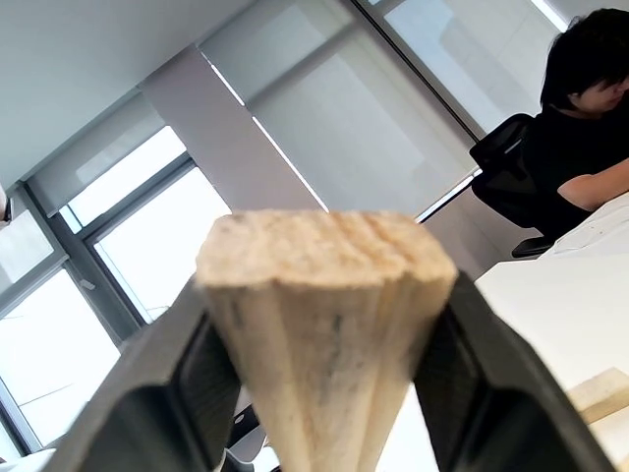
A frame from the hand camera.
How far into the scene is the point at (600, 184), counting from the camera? roughly 812 millimetres
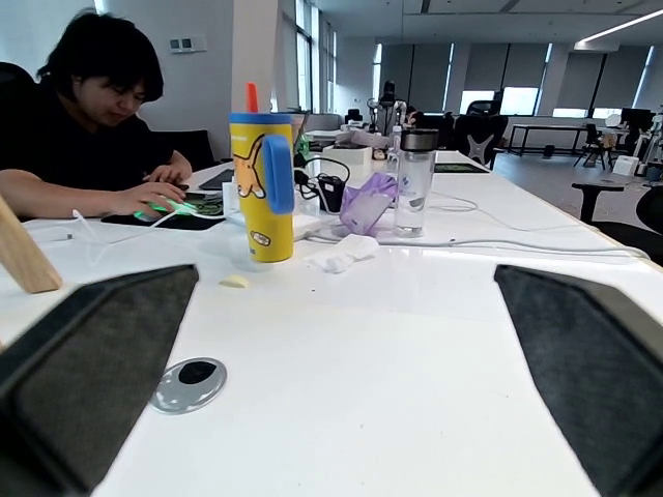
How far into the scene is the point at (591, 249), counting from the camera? roughly 540 millimetres
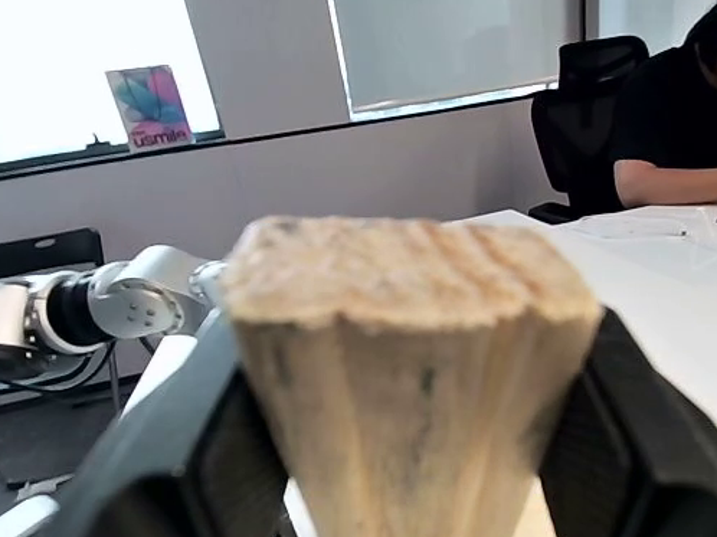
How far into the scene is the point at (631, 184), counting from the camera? roughly 883 millimetres
